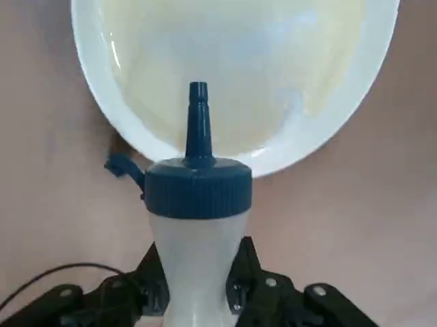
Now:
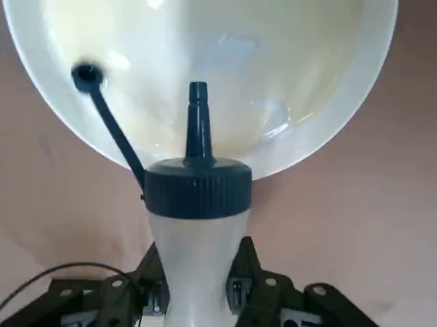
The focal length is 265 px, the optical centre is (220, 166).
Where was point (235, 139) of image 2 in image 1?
[255, 132]
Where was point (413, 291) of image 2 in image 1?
[393, 305]
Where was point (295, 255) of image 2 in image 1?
[293, 273]
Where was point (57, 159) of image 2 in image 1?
[59, 163]
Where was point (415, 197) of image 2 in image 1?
[395, 194]
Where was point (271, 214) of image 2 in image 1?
[275, 222]
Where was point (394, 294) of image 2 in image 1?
[377, 312]
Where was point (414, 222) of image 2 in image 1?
[394, 221]
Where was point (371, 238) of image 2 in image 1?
[360, 244]
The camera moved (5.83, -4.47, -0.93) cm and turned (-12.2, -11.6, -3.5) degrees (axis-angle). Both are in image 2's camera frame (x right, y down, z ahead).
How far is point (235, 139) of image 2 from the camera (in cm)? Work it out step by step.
In image 1: (255, 132)
Lens distortion: small
Without the rotation = (255, 132) rotated by (12.2, 11.6, 3.5) degrees = (320, 73)
Parallax in x = 320 - 235 = 85 px
Pixels from centre = 320 - 220 = 100 px
Depth = (focal length × move right - pixels from centre × move ahead) / parallax = (265 × 5.83 - 100 × (-0.93)) / 85 = (1544.95 - (-93)) / 85 = 1637.95 / 85 = 19.3 cm
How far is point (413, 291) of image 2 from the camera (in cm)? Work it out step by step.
In image 1: (393, 305)
Lens distortion: small
Without the rotation = (393, 305) rotated by (12.2, 11.6, 3.5) degrees = (451, 267)
Parallax in x = 451 - 413 = 38 px
Pixels from centre = 451 - 220 = 231 px
Depth = (focal length × move right - pixels from centre × move ahead) / parallax = (265 × 5.83 - 231 × (-0.93)) / 38 = (1544.95 - (-214.83)) / 38 = 1759.78 / 38 = 46.3 cm
